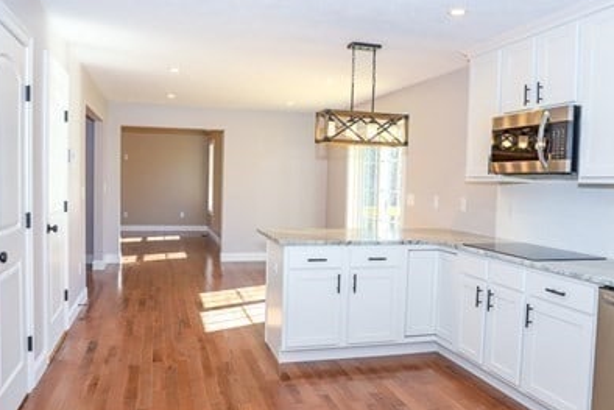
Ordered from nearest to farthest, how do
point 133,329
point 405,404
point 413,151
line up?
point 405,404 < point 133,329 < point 413,151

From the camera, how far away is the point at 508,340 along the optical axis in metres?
3.39

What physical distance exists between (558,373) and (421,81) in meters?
3.60

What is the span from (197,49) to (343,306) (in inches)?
93.7

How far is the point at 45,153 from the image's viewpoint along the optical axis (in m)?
3.75

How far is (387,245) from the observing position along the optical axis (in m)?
4.10

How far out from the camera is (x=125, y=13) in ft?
12.2

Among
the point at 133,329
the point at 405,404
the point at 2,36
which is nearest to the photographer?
the point at 2,36

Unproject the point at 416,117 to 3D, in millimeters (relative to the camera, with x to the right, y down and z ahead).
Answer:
(1170, -927, 5949)

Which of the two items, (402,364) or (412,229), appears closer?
(402,364)

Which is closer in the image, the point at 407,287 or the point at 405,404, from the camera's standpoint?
the point at 405,404

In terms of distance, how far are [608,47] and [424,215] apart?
2919 millimetres

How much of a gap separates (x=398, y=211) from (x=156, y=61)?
3181mm

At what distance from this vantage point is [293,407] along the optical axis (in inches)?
129

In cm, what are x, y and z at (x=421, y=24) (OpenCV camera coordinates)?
(77, -121, 374)

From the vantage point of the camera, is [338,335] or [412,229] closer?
[338,335]

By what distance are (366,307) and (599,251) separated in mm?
1589

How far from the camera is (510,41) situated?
3.86m

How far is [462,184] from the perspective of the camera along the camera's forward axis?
198 inches

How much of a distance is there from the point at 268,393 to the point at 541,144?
226 cm

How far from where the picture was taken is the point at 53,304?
418cm

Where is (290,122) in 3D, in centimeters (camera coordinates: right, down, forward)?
(-25, -128, 872)

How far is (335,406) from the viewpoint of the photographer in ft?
10.8
